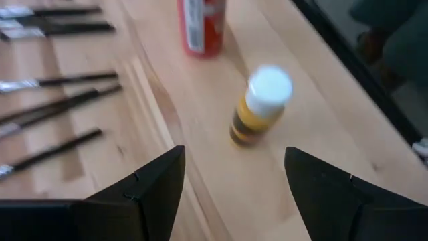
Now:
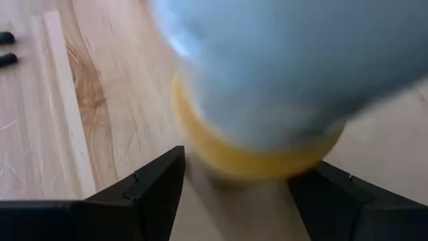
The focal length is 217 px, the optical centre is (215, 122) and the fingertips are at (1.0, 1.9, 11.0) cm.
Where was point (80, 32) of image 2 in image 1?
[153, 70]
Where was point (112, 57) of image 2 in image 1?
[175, 86]
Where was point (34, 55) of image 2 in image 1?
[130, 85]
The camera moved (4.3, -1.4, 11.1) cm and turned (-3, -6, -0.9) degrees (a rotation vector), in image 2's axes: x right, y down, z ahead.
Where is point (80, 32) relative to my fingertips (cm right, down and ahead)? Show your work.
Same point in image 1: (153, 70)
Lens distortion: small
Without the rotation = (153, 70) rotated by (3, 6, 0.9) degrees = (177, 58)
Shift in x = 177 - 80 = 97 px
Pixels from centre = 177 - 215 = -38 px
Depth = (focal length · move right - pixels from centre · move ahead) / shift = (217 · 4.3 - (-38) · 11.1) / 97 = (933.1 - (-421.8)) / 97 = 1354.9 / 97 = 14.0 cm
Right of the camera = (x - centre x) · depth / focal length = (80 - 215) · 14.0 / 217 = -8.7 cm
Down from the camera = (y - centre y) · depth / focal length = (32 - 122) · 14.0 / 217 = -5.8 cm
From the fingertips = (right, down, depth) - fingertips = (-8.7, -5.8, 14.0) - (1.0, 1.9, 11.0) = (-9.7, -7.7, 3.0) cm
If I closed now, would that point be between the fingertips? no
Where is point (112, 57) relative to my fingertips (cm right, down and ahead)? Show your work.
Same point in image 1: (175, 86)
Lens distortion: small
Without the rotation = (175, 86) rotated by (3, 6, 0.9) degrees = (199, 74)
Shift in x = 199 - 112 = 87 px
Pixels from centre = 199 - 215 = -16 px
Depth = (focal length · move right - pixels from centre · move ahead) / shift = (217 · 4.3 - (-16) · 11.1) / 87 = (933.1 - (-177.6)) / 87 = 1110.7 / 87 = 12.8 cm
Right of the camera = (x - centre x) · depth / focal length = (112 - 215) · 12.8 / 217 = -6.1 cm
Down from the camera = (y - centre y) · depth / focal length = (57 - 122) · 12.8 / 217 = -3.8 cm
From the fingertips = (right, down, depth) - fingertips = (-6.1, -3.8, 12.8) - (1.0, 1.9, 11.0) = (-7.1, -5.7, 1.8) cm
If I closed now, would that point be between the fingertips? no
